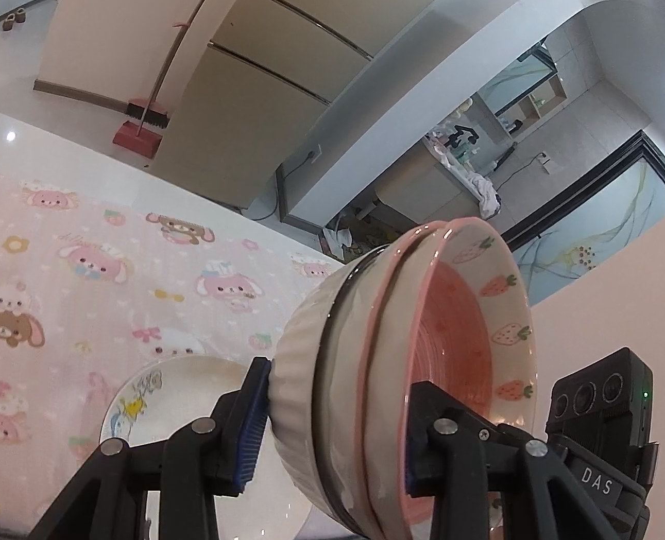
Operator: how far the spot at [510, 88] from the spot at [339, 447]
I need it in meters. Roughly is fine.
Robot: 2.22 m
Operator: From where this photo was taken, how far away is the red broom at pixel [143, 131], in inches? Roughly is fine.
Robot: 49 in
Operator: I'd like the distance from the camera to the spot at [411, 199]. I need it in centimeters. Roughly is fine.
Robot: 170 cm
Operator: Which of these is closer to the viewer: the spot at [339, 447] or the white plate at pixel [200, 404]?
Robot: The spot at [339, 447]
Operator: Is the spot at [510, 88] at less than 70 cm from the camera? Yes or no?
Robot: No
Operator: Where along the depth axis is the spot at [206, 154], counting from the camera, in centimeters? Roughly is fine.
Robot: 118 cm
